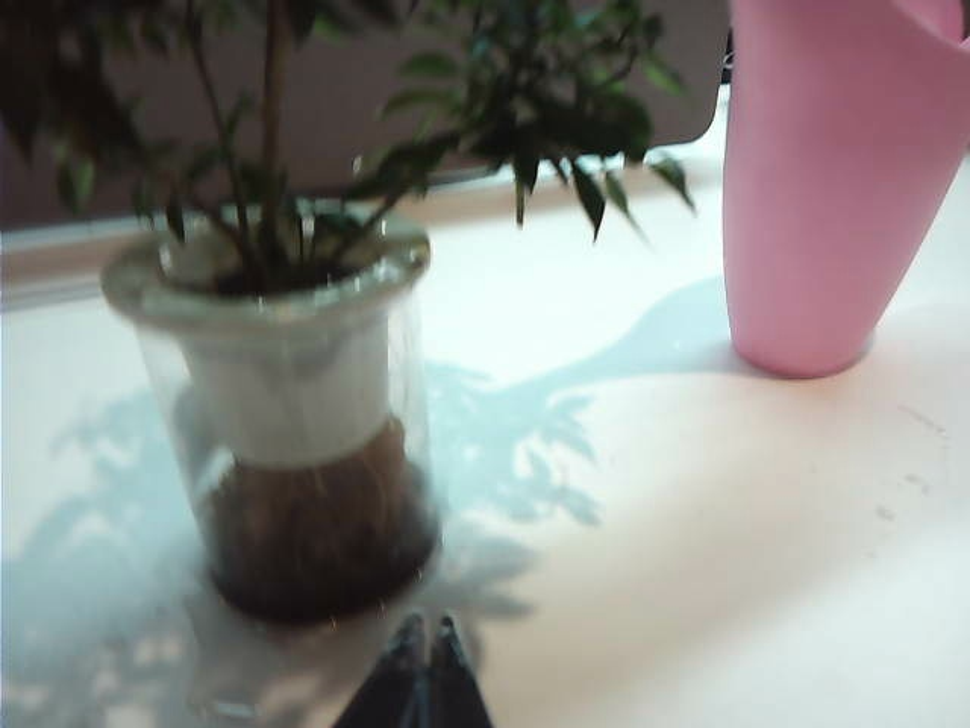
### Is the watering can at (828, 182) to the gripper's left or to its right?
To line up with the watering can at (828, 182), the gripper must shift right.

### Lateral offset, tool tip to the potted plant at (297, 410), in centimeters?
The left/right displacement of the potted plant at (297, 410) relative to the tool tip is 6.0 centimeters to the left.

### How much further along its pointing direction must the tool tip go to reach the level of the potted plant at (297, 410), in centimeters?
Along where the gripper points, the separation between its tips and the potted plant at (297, 410) is 13.2 centimeters.

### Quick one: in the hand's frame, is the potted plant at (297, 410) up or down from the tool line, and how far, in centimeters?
The up/down move of the end effector in its own frame that lines it up with the potted plant at (297, 410) is 4.7 centimeters down.

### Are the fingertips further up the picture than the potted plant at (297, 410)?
No.

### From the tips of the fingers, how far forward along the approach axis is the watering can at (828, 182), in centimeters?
Along the tool axis, the watering can at (828, 182) sits beyond the tool tip by 28.5 centimeters.

